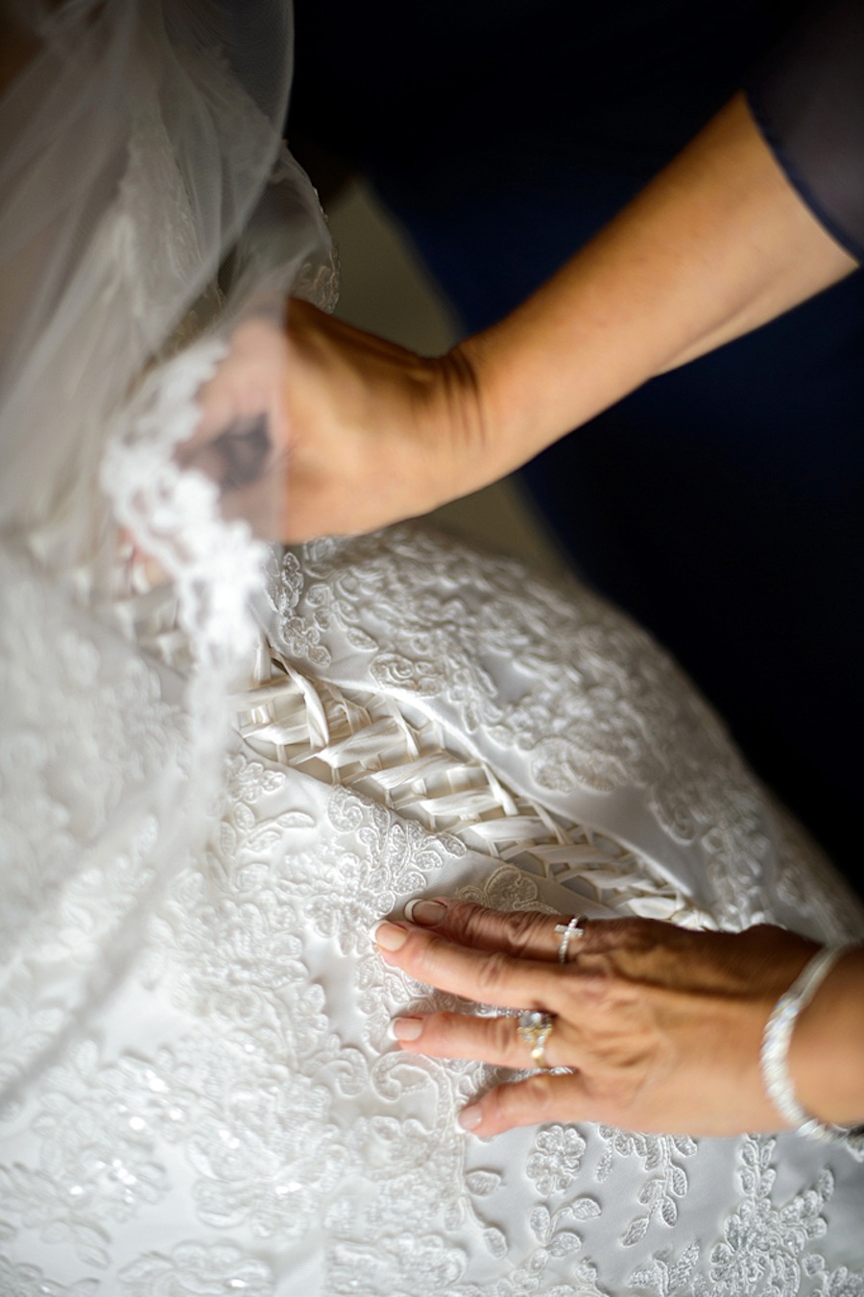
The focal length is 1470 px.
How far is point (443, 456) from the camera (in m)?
0.587
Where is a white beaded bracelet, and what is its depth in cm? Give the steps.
Position in the image: (781, 1046)
Edges: (797, 1130), (826, 946)
Span in the image = sqrt((826 - 797)**2 + (1130 - 946)**2) = 186 px
Actual span ~ 6.8 cm
Distance = focal length * actual span / span in the image = 1470 * 6.8 / 186 = 53.7 cm
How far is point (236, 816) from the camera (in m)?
0.523
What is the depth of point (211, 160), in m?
0.506
